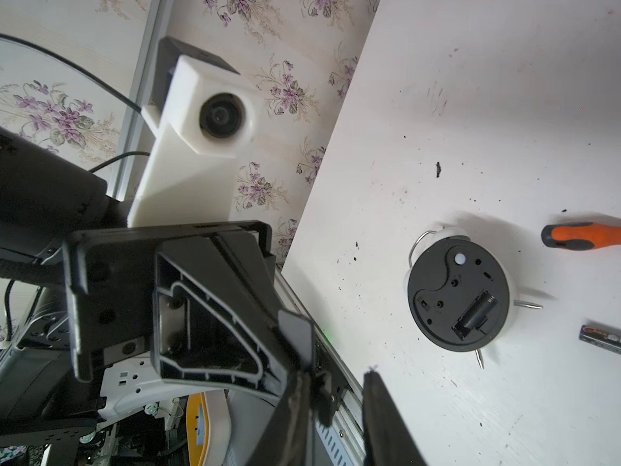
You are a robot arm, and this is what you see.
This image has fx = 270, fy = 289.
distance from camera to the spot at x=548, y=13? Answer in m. 0.316 m
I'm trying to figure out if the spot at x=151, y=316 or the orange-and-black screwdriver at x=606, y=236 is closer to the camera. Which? the spot at x=151, y=316
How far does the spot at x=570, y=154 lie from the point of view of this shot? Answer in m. 0.272 m
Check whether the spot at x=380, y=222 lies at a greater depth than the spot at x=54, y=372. yep
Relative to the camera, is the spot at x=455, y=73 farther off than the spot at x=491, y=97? yep
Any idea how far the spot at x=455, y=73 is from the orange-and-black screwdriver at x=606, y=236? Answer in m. 0.303 m
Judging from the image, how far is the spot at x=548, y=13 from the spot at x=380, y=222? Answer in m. 0.334 m
